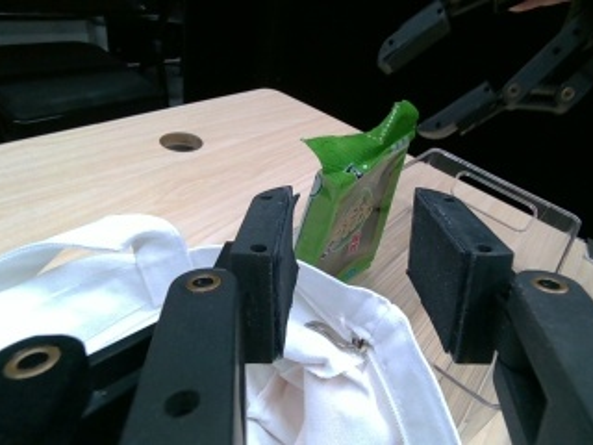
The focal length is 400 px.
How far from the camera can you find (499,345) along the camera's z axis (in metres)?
0.079

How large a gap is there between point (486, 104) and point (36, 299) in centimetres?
22.6

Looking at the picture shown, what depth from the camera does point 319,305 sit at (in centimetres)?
21.1

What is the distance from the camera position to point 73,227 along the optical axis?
1.139 feet

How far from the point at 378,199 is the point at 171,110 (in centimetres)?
36.9

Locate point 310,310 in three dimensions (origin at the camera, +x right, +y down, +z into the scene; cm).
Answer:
(0.8, 4.8, 21.8)

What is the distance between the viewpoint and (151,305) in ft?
0.674

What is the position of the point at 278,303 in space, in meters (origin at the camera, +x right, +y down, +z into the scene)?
(-0.003, 0.017, 0.083)

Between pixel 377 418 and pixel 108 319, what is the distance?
0.447ft

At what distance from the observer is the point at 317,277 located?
198mm

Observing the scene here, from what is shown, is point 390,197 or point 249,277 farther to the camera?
point 390,197

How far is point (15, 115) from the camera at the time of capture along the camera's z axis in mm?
898

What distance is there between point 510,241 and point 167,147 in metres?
0.404

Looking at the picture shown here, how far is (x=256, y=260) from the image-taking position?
0.257 feet

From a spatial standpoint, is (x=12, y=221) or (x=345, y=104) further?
(x=345, y=104)

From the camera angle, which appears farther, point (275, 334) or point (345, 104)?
point (345, 104)

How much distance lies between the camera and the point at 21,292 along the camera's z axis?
193mm
